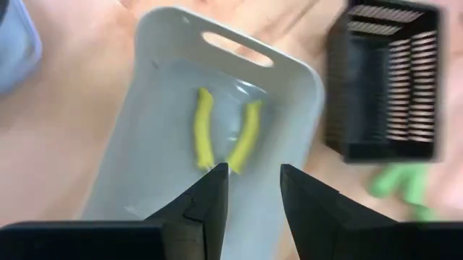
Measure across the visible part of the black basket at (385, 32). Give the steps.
Actual size ≈ 10.7 cm
Edges: (327, 80), (437, 82)
Size in pixels = √((437 - 327)² + (82 - 80)²) = 110 px
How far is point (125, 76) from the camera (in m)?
0.22
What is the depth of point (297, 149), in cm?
17.5
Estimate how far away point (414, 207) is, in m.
0.29
